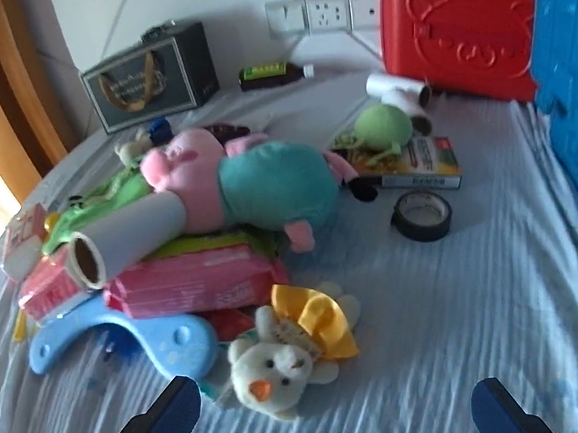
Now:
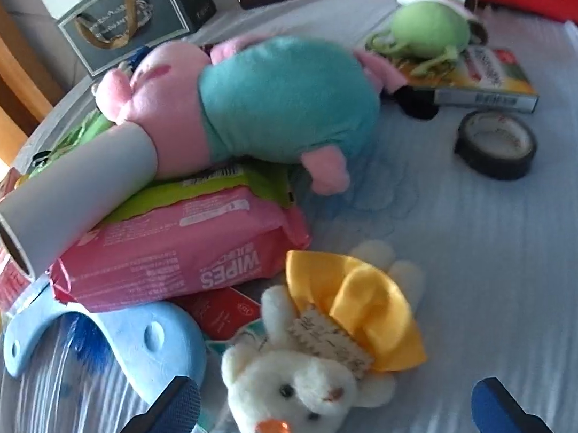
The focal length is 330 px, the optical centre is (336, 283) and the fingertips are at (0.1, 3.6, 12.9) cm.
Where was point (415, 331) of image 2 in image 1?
[350, 333]
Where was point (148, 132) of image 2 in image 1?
[182, 200]
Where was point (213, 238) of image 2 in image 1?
[226, 275]
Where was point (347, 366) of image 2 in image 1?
[308, 353]
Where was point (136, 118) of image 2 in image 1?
[174, 189]
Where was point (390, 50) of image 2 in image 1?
[352, 145]
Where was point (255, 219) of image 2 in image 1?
[253, 265]
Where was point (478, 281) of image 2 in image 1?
[400, 308]
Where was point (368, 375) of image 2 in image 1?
[320, 361]
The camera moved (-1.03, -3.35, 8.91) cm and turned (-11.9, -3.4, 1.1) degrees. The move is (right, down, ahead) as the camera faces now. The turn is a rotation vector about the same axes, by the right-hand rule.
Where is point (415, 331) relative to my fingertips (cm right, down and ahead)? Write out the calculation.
Match in image 1: (350, 333)
Lens distortion: small
With the camera's turn undone = (350, 333) rotated by (11.9, 3.4, -1.1) degrees = (370, 264)
Parallax in y = 264 - 331 = -67 px
Pixels from centre = 264 - 283 = -19 px
Depth = (focal length * move down - pixels from centre * move ahead) / parallax = (330 * (-3.35) - (-19) * 8.91) / (-67) = (-1105.5 - (-169.29)) / (-67) = -936.21 / (-67) = 14.0 cm
Right of the camera: about 3.5 cm
Down from the camera: about 2.1 cm
Offset = (right, down, depth) - fingertips = (3.5, 2.1, 14.0) - (0.1, 3.6, 12.9) = (3.4, -1.5, 1.1) cm
Would closing now pinch that exact spot? maybe
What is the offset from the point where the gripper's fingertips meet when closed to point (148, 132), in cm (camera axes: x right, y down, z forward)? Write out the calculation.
Match in image 1: (182, 200)
Lens distortion: too large to triangulate
Depth: about 15.9 cm
Right of the camera: about -11.2 cm
Down from the camera: about -9.0 cm
Offset = (right, down, depth) - fingertips = (-11.2, -9.0, 15.9) - (0.1, 3.6, 12.9) = (-11.3, -12.6, 3.0) cm
Would closing now pinch that exact spot? no
